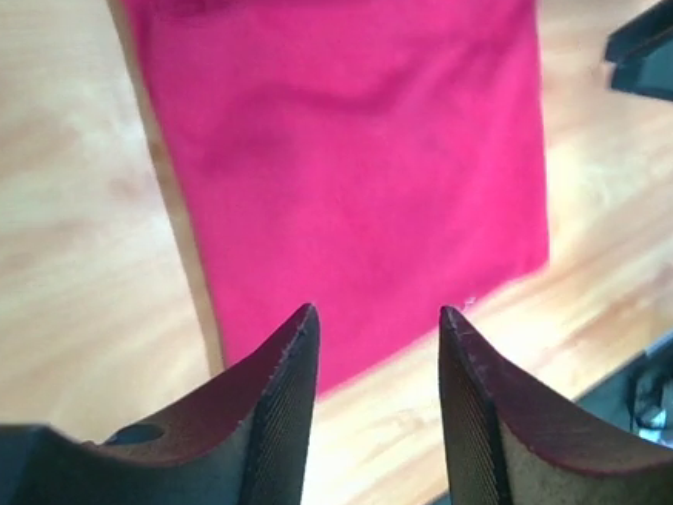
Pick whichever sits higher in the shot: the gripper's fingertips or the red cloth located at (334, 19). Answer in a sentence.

The red cloth located at (334, 19) is higher in the shot.

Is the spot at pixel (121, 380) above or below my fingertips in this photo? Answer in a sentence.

The spot at pixel (121, 380) appears below the fingertips in the photo.

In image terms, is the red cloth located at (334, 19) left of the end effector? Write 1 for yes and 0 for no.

1

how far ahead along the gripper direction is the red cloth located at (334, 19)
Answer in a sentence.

Depth-wise, along the approach, the red cloth located at (334, 19) lies in front of the fingers by 5.5 inches.

